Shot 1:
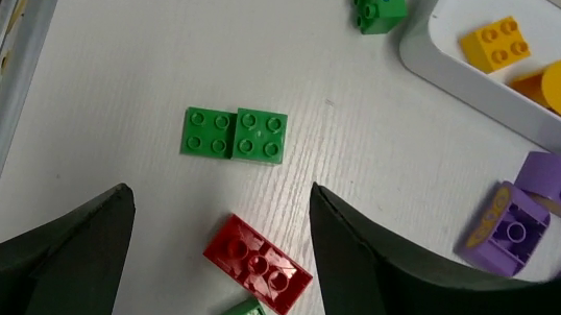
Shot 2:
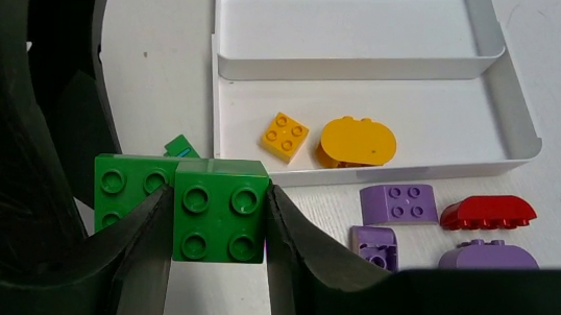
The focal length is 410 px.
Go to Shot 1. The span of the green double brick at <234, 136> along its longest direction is 0.07 metres.
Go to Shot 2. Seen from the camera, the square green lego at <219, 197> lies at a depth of 0.14 metres.
